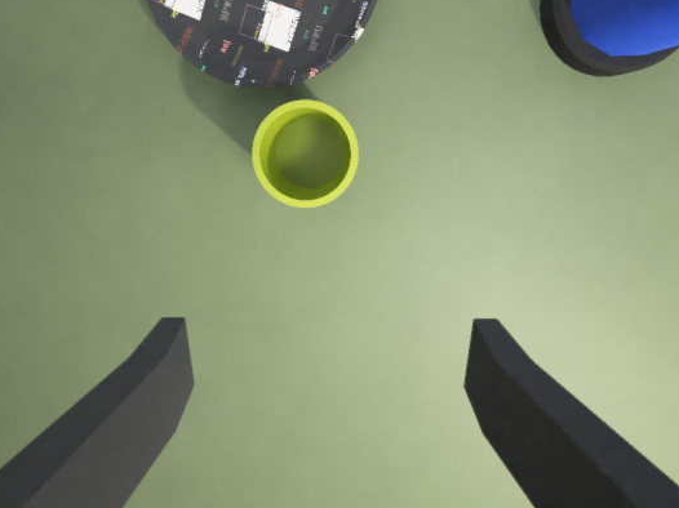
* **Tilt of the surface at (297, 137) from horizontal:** 0 deg
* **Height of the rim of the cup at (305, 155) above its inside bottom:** 5.7 cm
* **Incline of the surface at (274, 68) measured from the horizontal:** 31 deg
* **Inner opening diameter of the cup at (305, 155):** 5.0 cm
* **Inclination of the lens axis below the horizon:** 76 deg
